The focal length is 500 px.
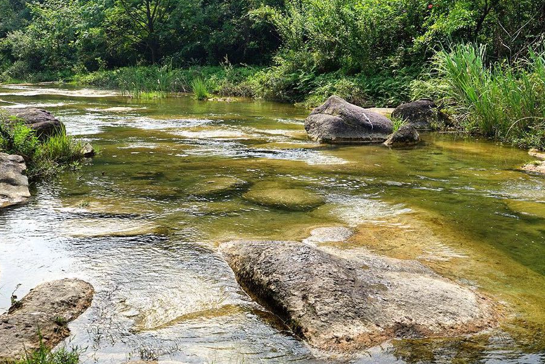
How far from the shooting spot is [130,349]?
113 inches

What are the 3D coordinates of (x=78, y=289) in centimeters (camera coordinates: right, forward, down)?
(-133, 345, 74)

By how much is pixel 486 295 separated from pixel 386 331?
979mm

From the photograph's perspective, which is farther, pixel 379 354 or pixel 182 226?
pixel 182 226

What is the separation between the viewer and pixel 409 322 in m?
3.06

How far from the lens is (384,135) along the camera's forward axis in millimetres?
10881

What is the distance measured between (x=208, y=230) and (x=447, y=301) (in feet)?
7.87

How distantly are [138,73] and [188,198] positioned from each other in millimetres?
21249

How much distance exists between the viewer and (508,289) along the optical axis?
11.9 ft

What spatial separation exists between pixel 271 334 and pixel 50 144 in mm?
5906

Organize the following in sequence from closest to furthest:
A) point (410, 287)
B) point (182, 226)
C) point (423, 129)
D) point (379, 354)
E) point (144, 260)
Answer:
point (379, 354), point (410, 287), point (144, 260), point (182, 226), point (423, 129)

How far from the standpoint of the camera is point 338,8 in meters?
18.9

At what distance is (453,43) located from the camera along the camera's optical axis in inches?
571

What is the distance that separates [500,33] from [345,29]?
631 centimetres

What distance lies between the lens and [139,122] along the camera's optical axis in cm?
1316

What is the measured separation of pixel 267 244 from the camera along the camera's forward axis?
3.91m

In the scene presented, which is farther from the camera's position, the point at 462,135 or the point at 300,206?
the point at 462,135

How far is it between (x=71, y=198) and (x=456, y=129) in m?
9.01

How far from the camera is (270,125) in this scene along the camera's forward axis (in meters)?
13.0

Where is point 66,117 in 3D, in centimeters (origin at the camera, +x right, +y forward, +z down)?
(-561, 1376, -177)

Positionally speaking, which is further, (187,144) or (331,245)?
(187,144)

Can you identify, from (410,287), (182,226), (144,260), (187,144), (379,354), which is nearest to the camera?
(379,354)

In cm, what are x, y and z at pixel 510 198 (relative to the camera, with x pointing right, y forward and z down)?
(286, 604, 20)
